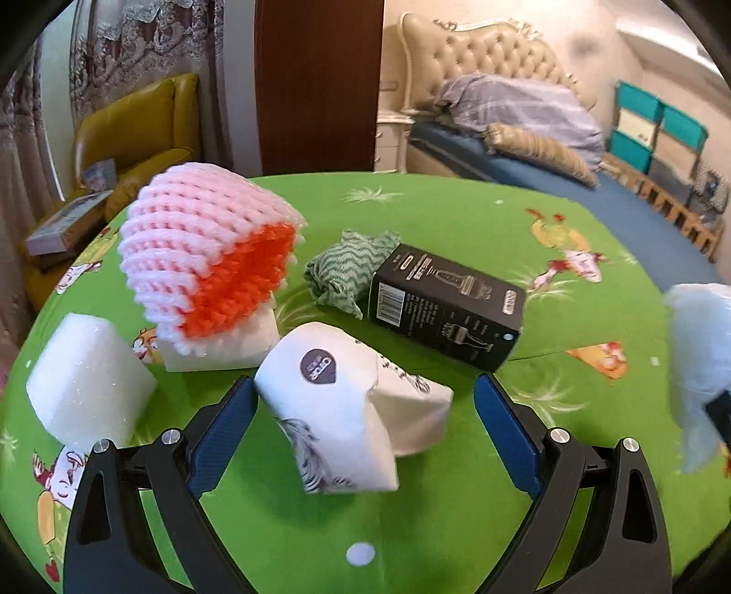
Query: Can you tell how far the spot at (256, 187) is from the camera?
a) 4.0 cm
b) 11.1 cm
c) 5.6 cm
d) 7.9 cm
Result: b
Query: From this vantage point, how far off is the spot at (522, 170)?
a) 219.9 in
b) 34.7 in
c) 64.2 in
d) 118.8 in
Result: b
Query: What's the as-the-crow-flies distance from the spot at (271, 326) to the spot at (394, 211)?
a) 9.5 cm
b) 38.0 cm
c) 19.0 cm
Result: c
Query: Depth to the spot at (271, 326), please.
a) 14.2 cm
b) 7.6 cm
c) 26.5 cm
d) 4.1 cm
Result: a
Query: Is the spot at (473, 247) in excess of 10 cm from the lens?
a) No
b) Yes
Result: b
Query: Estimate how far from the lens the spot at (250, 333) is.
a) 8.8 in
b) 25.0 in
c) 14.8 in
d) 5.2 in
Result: d
